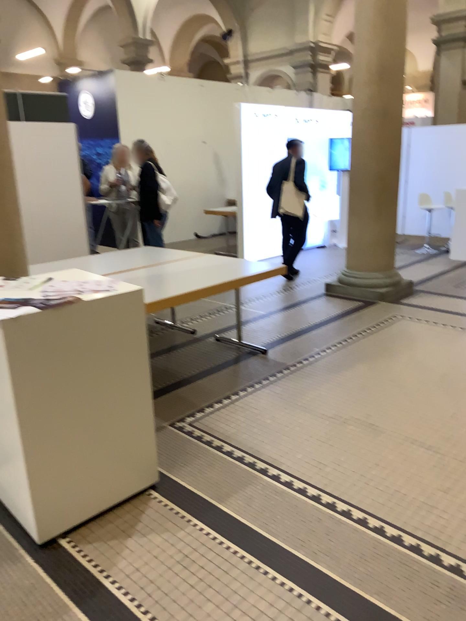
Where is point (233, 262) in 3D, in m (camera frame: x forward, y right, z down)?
(3.89, -0.01, -0.35)

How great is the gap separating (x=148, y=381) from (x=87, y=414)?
322 millimetres

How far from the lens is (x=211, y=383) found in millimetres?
3658

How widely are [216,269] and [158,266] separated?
421mm

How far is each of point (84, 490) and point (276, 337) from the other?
2541 mm

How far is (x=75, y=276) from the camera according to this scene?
2516mm

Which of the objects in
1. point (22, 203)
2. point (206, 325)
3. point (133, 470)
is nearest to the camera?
point (133, 470)

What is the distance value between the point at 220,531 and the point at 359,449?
3.07ft

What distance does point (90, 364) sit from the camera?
2.12 meters

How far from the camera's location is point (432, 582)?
1879 millimetres

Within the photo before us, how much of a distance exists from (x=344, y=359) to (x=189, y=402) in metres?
1.32

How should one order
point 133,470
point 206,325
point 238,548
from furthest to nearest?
point 206,325
point 133,470
point 238,548

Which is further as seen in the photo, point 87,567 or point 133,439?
point 133,439

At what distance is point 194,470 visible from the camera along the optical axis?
2604 mm

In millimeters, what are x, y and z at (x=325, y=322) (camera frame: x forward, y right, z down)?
(4836, 857, 131)

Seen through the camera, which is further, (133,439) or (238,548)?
(133,439)

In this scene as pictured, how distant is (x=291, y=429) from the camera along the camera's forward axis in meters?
2.97

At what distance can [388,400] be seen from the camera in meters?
3.28

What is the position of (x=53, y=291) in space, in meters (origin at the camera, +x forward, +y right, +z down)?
(2.20, -0.77, -0.08)

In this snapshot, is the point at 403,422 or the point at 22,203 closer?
the point at 403,422

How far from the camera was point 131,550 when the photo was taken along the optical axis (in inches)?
82.2

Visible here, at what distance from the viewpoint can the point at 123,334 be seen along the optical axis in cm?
221

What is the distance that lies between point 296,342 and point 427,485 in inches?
80.7
